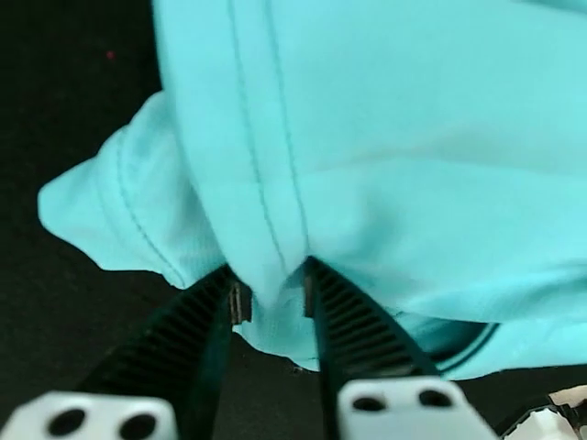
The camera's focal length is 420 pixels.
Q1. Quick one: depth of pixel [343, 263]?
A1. 13.1cm

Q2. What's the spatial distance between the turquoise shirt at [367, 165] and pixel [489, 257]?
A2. 5.2cm

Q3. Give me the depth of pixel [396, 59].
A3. 10.4cm

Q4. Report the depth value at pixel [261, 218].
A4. 11.6cm

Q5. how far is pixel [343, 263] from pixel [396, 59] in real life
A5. 6.1cm

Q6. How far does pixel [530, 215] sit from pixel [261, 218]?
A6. 7.9cm

